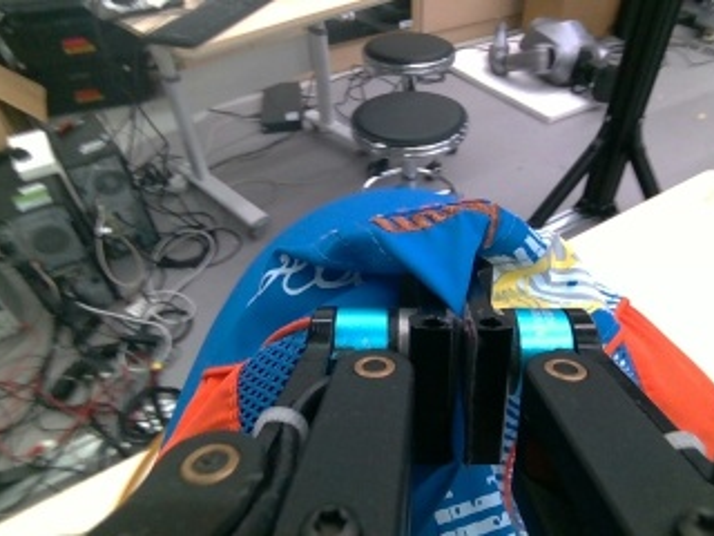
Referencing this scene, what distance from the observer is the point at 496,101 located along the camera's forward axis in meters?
2.283

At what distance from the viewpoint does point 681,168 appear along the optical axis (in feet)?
5.878

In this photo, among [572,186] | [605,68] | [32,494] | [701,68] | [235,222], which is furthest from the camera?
[701,68]

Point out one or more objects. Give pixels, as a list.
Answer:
- cloth (413, 237)

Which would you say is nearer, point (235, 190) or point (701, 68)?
point (235, 190)

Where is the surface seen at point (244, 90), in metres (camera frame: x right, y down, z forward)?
(-0.544, -0.865, 2.406)

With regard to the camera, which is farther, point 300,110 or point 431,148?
point 300,110

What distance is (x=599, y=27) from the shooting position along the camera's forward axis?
266.6cm

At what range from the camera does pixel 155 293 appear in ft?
4.785

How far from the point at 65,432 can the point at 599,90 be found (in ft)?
7.720

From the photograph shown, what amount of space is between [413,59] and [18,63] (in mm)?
1773

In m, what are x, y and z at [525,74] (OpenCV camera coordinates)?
(0.855, -0.979, 2.386)

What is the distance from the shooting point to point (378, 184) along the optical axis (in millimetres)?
1587

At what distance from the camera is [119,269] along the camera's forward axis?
1544 mm

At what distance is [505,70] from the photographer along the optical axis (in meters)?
2.368

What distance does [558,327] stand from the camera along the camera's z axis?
0.275ft

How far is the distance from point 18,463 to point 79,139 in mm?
898

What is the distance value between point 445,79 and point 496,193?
3.393 feet
